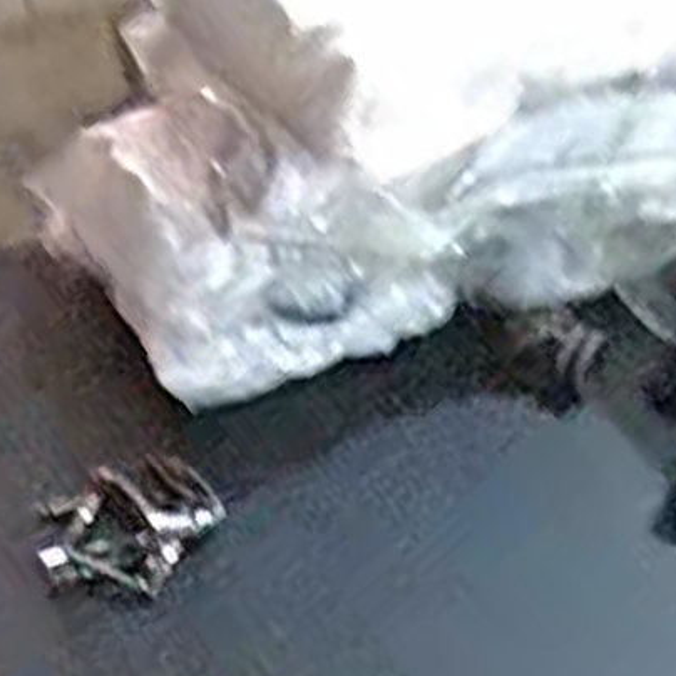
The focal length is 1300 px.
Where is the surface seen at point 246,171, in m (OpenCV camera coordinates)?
(-0.040, -0.072, 0.560)

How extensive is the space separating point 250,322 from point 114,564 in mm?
126

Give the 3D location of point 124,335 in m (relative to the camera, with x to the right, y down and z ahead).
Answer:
(-0.105, -0.001, 0.641)

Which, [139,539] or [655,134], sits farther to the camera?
[655,134]

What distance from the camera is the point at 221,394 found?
24.03 inches

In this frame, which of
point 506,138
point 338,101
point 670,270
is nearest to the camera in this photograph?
point 338,101

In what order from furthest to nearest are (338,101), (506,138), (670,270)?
1. (670,270)
2. (506,138)
3. (338,101)

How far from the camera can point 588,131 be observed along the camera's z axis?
0.587 meters

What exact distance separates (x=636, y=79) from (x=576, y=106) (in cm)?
3.3

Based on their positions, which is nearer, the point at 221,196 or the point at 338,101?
the point at 338,101

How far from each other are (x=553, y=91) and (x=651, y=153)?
0.065 metres

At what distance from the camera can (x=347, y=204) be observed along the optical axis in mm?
561

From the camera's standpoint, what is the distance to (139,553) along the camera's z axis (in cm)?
53.9

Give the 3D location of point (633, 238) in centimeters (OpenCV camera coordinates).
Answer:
(15.2, -5.1, 66.8)

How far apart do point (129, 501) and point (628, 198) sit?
0.287 metres

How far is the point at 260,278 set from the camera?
58.1 centimetres

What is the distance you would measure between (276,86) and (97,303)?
0.515ft

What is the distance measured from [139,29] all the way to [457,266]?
0.690 ft

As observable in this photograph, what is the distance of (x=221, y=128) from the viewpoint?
0.601 metres

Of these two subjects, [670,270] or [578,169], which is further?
[670,270]

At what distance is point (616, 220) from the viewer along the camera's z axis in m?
0.656

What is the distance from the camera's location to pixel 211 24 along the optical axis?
61.4 cm

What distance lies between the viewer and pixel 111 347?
2.103 ft
